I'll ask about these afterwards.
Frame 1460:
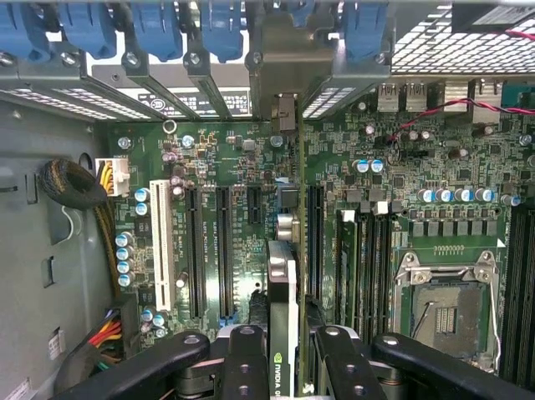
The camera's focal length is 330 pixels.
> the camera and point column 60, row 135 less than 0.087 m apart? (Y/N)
N.
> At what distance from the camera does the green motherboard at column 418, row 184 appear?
0.225 m.
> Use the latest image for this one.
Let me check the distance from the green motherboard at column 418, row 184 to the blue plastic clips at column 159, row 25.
0.192 m.
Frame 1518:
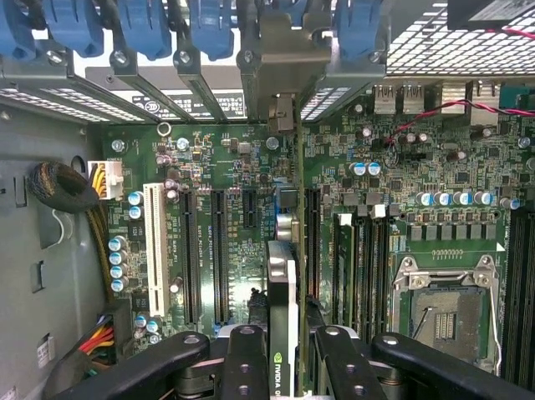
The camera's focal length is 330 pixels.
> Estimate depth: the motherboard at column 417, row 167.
0.220 m.
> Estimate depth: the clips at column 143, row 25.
0.089 m.
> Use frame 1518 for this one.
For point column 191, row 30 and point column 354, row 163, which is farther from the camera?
Point column 354, row 163.
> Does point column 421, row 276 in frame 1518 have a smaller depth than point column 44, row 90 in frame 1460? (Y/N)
N.
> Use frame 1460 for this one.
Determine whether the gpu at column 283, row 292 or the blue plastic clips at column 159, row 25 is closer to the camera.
The blue plastic clips.
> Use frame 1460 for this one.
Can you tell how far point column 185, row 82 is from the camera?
0.126 m.
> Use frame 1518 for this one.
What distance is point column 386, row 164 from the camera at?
0.219 m.
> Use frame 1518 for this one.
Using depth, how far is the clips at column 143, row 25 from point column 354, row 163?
0.159 m.
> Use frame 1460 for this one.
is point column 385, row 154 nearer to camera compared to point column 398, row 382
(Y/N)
N.
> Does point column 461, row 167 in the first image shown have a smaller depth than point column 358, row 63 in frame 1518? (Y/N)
N.
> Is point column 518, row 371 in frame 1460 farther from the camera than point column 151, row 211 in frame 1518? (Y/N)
Y.
